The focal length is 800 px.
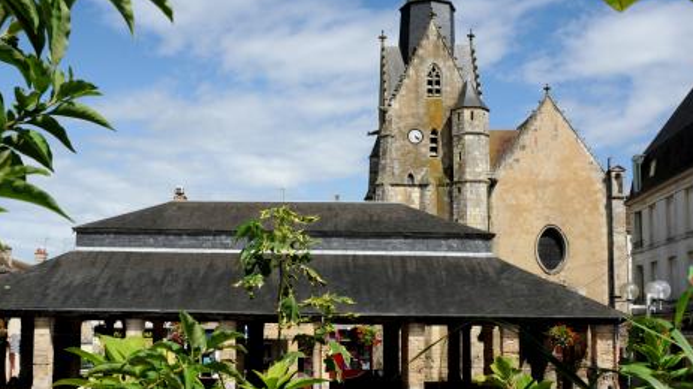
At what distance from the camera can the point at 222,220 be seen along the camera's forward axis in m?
28.1

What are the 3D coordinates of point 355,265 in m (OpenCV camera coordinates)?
(0.29, 2.32, 26.02)

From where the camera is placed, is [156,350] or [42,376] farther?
[42,376]

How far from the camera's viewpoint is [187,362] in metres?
2.13

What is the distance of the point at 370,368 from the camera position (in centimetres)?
3363

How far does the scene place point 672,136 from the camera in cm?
3278

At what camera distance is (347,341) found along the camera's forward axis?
32.7 meters

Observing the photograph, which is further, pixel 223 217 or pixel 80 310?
pixel 223 217

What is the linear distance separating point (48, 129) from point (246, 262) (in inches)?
220

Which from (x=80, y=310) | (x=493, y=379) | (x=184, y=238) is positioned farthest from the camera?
(x=184, y=238)

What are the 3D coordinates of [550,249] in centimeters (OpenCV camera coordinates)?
(915, 247, 3650)

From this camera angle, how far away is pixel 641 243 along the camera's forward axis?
36.0 meters

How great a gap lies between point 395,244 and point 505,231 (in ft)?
35.3

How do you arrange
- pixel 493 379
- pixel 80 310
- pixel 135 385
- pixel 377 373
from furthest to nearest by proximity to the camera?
pixel 377 373 → pixel 80 310 → pixel 493 379 → pixel 135 385

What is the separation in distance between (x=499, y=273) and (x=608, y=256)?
12.2 meters

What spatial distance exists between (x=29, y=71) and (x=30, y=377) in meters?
26.7

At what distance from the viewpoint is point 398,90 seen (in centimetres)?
4109

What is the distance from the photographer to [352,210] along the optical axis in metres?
29.7

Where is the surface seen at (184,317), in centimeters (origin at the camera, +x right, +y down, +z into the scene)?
(-46, 35, 224)

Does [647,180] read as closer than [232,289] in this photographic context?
No

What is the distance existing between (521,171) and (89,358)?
3589cm

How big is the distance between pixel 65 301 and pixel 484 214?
2037cm

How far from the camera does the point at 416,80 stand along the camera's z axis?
1630 inches
